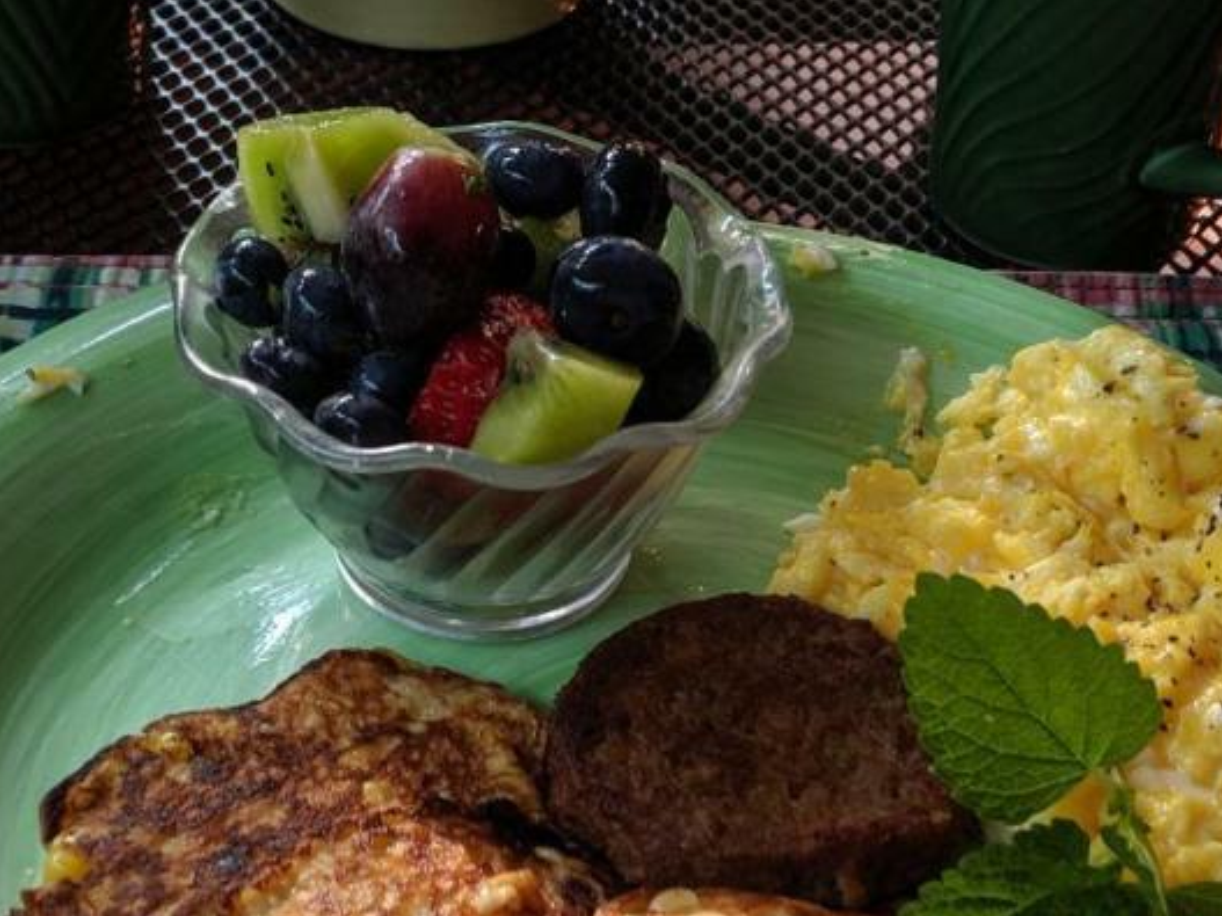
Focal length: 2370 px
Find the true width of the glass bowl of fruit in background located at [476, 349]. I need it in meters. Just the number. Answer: 0.092
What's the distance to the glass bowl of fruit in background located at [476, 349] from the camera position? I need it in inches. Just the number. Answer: 14.8
